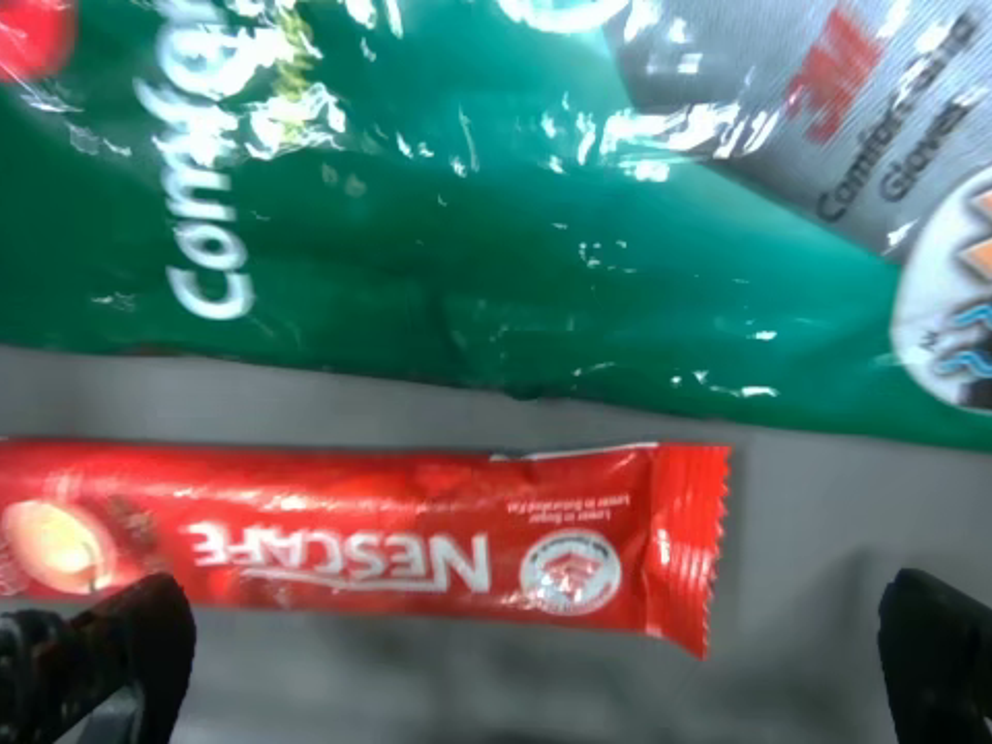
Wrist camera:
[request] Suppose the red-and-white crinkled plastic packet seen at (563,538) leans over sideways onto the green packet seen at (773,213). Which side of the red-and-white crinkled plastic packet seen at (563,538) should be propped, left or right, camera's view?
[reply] right
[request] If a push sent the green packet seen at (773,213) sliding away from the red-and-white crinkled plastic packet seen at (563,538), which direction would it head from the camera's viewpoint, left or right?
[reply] right
